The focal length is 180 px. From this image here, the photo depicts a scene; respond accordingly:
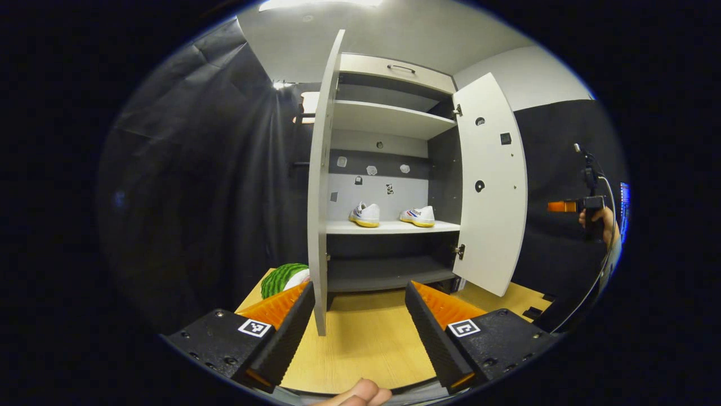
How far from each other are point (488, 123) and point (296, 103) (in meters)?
1.06

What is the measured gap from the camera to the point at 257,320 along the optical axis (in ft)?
0.24

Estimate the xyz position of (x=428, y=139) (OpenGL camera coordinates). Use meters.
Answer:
(0.339, 0.375, -0.798)

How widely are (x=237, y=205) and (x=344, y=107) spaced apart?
730mm

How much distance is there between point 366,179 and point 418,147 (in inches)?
12.70

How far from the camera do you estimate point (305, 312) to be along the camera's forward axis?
11.1 cm

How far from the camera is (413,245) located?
856mm

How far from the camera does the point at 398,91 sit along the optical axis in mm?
597

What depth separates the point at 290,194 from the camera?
1014 millimetres

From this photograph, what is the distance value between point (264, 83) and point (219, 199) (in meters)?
0.79

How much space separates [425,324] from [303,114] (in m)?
1.18

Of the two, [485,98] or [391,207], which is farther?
[391,207]

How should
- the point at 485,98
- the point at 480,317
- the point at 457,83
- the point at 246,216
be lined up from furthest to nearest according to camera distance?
the point at 246,216
the point at 457,83
the point at 485,98
the point at 480,317

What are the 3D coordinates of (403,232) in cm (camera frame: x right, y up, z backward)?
(13.1, -9.1, -53.8)

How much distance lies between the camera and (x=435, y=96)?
1.925 ft

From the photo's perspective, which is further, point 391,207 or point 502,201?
point 391,207

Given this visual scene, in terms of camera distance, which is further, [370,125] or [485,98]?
[370,125]

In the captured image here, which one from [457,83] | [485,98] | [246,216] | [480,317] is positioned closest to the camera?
[480,317]

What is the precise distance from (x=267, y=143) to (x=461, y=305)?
1164mm

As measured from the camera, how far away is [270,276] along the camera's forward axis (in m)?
0.59

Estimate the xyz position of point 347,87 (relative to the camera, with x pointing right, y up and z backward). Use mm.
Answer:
(-54, 556, -591)

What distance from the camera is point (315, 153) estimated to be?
9.00 inches

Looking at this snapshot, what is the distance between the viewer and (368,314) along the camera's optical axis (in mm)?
517
